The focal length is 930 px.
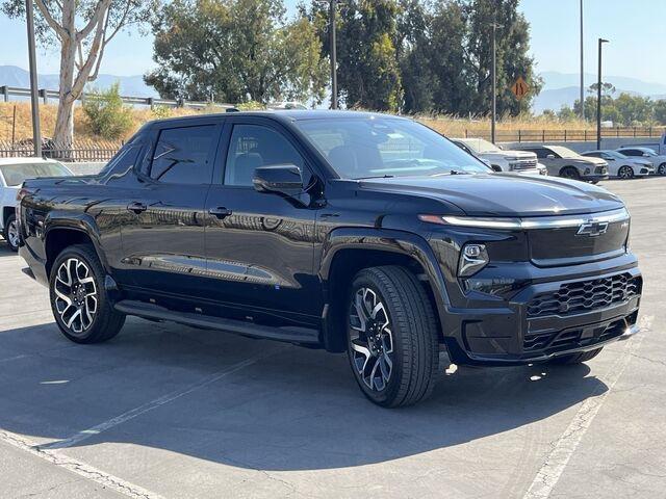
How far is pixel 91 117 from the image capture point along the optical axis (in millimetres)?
42219

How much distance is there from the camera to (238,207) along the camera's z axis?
647 centimetres

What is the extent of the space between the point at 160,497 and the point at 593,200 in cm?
316

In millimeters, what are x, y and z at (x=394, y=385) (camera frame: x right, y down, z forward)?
(370, 811, 5527)

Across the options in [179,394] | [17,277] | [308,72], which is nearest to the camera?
[179,394]

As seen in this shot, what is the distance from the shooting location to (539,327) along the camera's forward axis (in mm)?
5250

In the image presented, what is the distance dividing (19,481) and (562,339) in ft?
10.1

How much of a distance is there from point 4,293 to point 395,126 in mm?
6047

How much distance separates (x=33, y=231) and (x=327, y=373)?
3.38 metres

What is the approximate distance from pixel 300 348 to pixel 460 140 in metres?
18.6

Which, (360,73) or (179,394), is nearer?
(179,394)

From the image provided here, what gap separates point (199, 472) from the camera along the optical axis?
4746 millimetres

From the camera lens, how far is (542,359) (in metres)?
5.34

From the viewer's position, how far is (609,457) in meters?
4.74

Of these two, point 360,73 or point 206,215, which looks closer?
point 206,215

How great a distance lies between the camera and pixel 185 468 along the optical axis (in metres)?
4.82

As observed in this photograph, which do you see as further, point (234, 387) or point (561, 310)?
point (234, 387)

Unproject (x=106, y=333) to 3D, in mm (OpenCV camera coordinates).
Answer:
(-1948, 721, 7969)

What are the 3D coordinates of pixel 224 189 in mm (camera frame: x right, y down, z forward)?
(-782, -430, 6660)

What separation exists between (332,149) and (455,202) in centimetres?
127

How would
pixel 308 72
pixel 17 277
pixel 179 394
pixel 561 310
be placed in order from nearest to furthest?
pixel 561 310 < pixel 179 394 < pixel 17 277 < pixel 308 72

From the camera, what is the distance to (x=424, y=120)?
194 ft

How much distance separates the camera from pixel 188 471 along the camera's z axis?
15.6 feet
